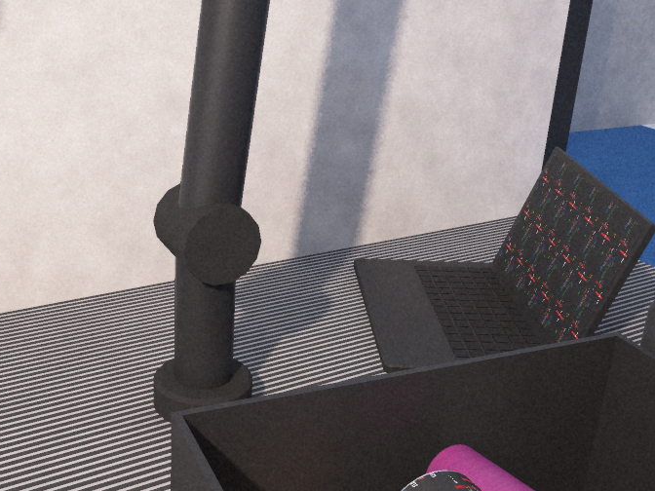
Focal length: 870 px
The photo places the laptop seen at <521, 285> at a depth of one thousand one hundred fifty-six millimetres.
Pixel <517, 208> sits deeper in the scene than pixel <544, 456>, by seven hundred seventy millimetres.
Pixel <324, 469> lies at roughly six hundred thirty-three millimetres from the camera.
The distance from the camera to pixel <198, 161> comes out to seven hundred sixty-eight millimetres.
